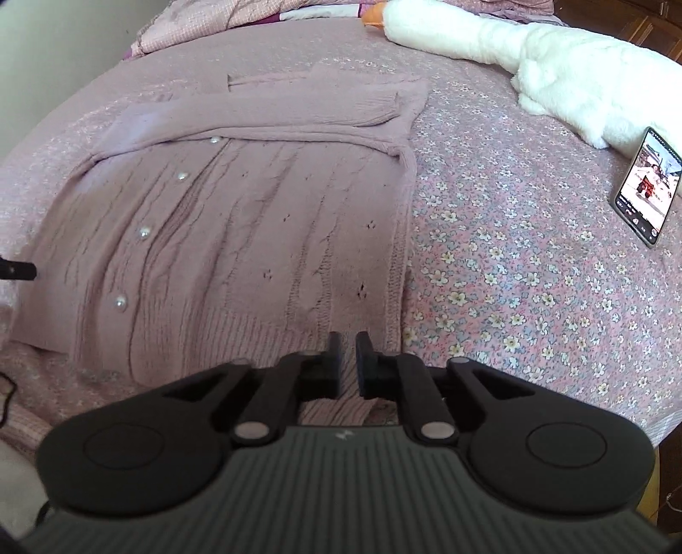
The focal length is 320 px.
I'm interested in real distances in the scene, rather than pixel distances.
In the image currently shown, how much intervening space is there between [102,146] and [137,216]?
0.743ft

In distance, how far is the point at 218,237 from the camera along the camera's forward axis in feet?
0.808

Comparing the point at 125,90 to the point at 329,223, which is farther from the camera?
the point at 125,90

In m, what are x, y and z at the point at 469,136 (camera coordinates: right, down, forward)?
(0.138, -0.147, 0.317)

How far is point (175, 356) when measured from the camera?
18.6 cm

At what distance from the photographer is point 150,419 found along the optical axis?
0.174 feet

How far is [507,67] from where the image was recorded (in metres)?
0.423

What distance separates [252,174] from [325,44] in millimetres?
471

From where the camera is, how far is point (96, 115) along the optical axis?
49.8 centimetres

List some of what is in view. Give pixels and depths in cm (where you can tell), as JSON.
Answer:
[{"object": "phone", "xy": [648, 187]}, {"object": "cardigan", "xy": [255, 222], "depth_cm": 25.5}, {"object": "bedspread", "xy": [511, 277], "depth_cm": 21.6}, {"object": "white plush goose", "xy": [532, 46], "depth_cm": 35.2}]

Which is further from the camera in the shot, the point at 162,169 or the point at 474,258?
the point at 162,169

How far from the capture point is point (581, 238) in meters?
0.240

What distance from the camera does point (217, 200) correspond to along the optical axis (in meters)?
0.273

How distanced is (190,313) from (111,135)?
393mm

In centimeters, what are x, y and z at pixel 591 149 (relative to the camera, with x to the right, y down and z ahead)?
(35.3, -16.9, 33.4)

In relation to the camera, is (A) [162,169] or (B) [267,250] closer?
(B) [267,250]

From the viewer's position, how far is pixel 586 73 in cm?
28.7

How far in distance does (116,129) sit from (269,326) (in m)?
0.449
